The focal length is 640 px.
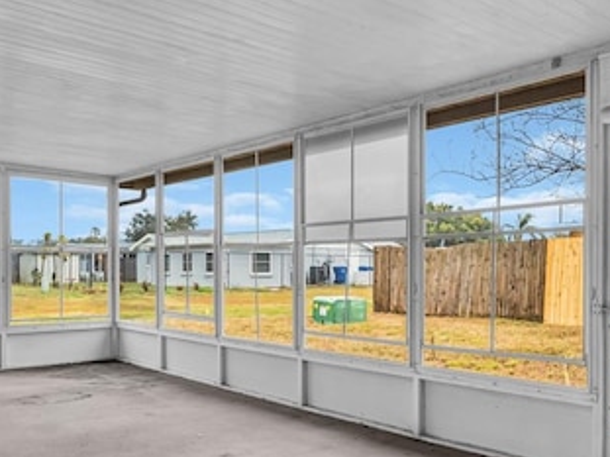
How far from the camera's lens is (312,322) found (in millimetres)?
6265

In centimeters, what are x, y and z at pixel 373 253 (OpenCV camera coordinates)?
(65, 24, 597)

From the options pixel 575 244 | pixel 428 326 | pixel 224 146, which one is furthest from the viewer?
pixel 224 146

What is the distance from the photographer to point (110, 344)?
9834mm

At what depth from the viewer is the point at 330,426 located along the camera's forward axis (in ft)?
17.9

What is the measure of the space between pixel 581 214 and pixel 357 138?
2.40 metres

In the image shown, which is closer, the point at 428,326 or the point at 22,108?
the point at 428,326

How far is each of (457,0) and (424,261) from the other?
2.20 m

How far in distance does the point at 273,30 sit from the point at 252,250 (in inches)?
142

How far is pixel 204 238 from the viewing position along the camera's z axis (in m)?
8.10

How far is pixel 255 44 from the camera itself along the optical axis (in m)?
4.23

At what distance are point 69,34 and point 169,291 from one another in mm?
4940

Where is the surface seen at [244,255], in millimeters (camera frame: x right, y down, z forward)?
(-641, 323, 7396)

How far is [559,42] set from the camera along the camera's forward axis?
384 centimetres

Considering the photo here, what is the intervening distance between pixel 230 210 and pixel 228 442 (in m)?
3.06

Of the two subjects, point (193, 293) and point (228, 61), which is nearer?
point (228, 61)

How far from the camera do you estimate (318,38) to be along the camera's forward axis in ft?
13.3

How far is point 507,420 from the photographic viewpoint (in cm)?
424

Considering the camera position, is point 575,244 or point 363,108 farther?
point 363,108

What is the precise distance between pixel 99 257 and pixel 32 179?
53.6 inches

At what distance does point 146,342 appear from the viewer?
30.0ft

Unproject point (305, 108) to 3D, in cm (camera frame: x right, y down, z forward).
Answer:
(3, -102, 576)

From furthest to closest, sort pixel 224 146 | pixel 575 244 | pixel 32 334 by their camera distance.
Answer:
pixel 32 334 > pixel 224 146 > pixel 575 244
